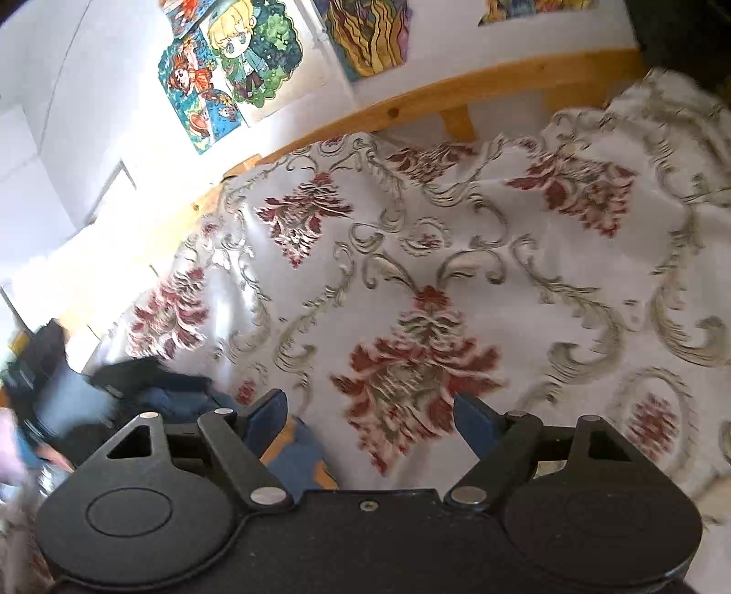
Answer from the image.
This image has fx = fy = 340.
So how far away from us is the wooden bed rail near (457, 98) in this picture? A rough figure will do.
493 mm

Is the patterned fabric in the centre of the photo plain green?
No, it is not.

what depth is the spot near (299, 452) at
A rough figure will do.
260 mm

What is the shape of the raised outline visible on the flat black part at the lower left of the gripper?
The raised outline is oval.

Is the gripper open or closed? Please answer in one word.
Open

